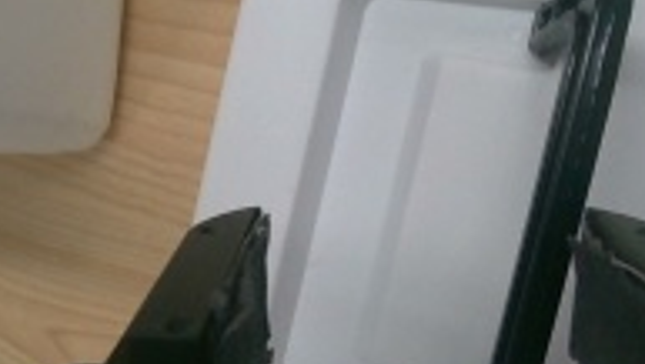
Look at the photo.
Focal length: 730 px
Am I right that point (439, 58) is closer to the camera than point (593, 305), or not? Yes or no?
No

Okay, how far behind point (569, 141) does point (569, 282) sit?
3.2cm

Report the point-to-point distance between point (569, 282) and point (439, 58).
6.5cm

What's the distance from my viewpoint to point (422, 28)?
18.6cm

